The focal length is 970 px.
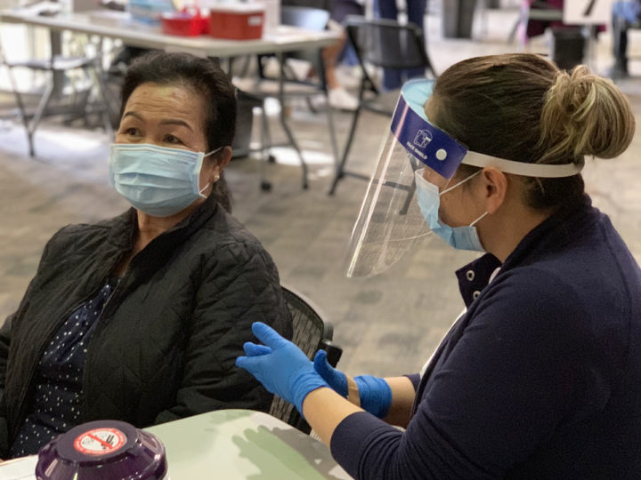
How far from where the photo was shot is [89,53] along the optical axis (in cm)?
753

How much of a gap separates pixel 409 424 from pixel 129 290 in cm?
71

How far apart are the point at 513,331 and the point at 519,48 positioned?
28.7 ft

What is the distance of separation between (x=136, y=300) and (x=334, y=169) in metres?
4.19

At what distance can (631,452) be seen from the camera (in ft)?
4.37

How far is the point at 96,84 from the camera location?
6743 mm

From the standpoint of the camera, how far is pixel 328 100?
5.72 metres

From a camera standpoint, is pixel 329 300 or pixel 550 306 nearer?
pixel 550 306

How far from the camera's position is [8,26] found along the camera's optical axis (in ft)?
24.5

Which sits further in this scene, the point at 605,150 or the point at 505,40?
the point at 505,40

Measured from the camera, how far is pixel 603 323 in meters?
1.29

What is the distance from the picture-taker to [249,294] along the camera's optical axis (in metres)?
1.80

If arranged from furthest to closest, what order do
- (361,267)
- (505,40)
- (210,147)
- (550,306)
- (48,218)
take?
(505,40), (48,218), (210,147), (361,267), (550,306)

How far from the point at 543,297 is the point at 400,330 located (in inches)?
100

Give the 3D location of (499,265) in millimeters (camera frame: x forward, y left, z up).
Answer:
(1556, -286, -41)

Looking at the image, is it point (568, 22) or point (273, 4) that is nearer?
point (273, 4)

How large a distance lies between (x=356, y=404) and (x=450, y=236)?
0.37m

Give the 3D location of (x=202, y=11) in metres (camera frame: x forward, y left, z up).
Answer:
(5.34, 0.65, 1.26)

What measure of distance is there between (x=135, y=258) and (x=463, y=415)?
0.82 m

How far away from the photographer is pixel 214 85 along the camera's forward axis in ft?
6.48

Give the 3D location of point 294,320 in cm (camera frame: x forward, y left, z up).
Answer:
(199, 5, -17)

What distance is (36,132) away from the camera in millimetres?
6630

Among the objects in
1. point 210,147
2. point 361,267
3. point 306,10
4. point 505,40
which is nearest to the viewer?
point 361,267
